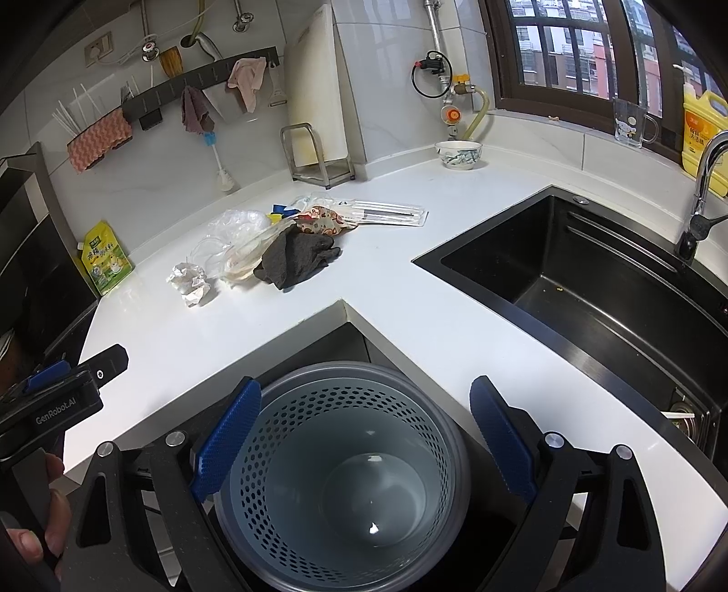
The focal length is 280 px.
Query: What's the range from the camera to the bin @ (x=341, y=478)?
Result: Looks like 0.405 m.
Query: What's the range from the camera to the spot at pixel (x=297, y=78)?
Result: Looks like 0.485 m.
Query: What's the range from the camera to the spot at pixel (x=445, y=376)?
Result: Looks like 0.209 m.
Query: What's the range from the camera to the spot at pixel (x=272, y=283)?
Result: Looks like 0.348 m.
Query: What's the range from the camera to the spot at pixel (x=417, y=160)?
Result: Looks like 0.640 m.
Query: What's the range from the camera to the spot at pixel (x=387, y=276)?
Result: Looks like 0.316 m.
